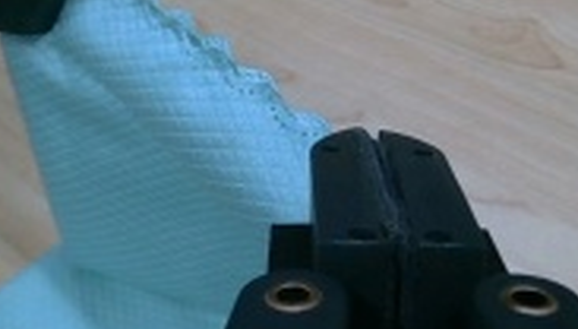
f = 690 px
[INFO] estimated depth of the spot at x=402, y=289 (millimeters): 70
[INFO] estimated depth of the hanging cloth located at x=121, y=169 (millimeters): 174
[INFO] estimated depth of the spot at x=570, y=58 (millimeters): 254
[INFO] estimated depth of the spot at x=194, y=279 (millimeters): 187
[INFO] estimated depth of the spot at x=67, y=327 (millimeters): 213
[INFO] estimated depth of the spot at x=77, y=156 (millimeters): 181
